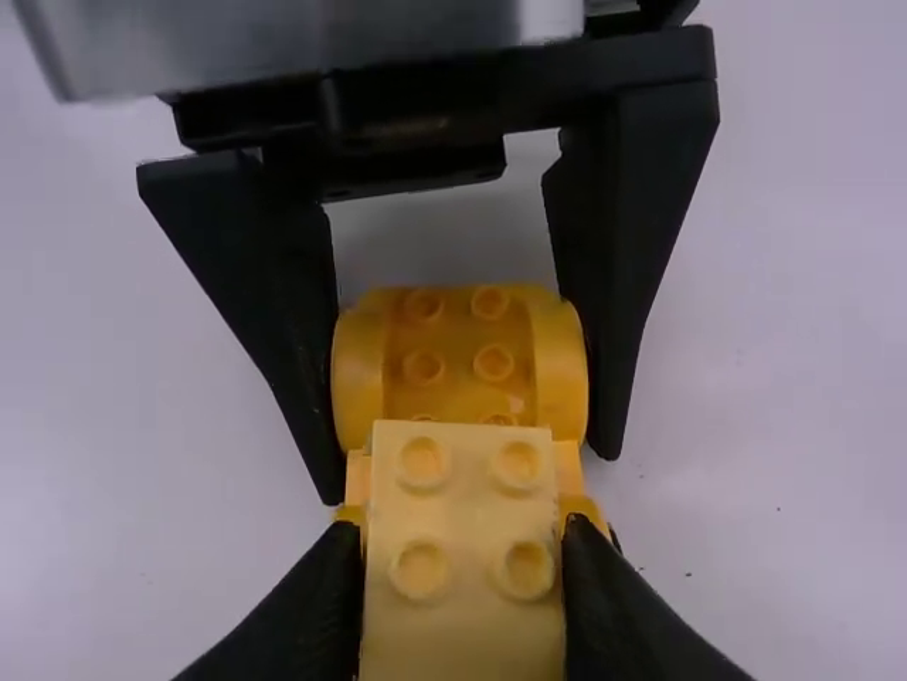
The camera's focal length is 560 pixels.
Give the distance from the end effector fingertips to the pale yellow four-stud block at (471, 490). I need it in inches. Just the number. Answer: 0.5
